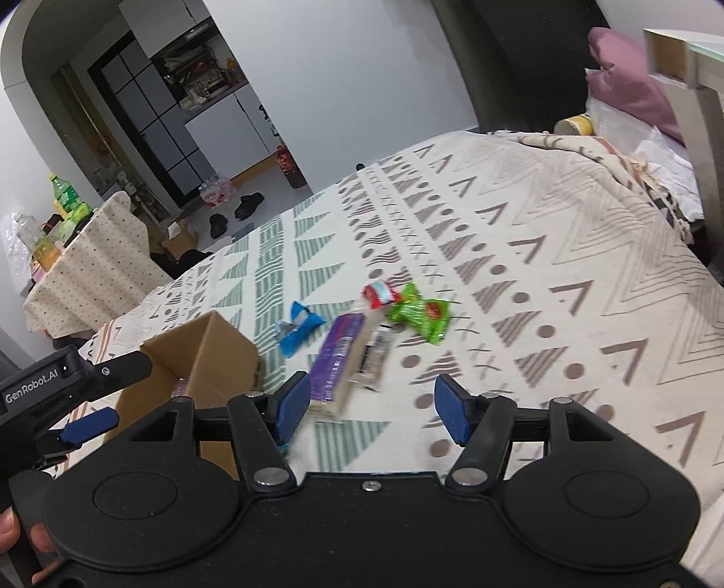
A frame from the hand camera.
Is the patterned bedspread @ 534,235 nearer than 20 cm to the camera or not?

no

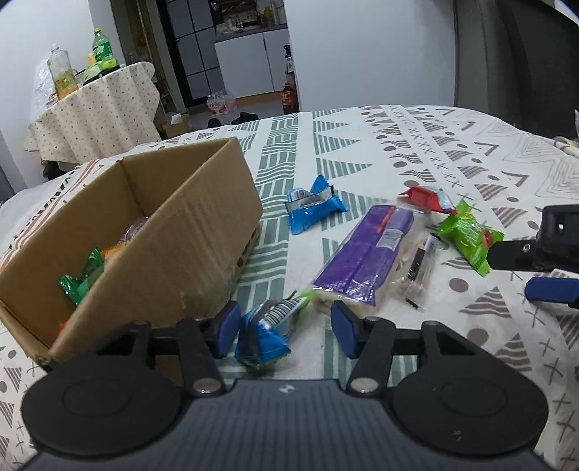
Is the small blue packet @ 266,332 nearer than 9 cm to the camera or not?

no

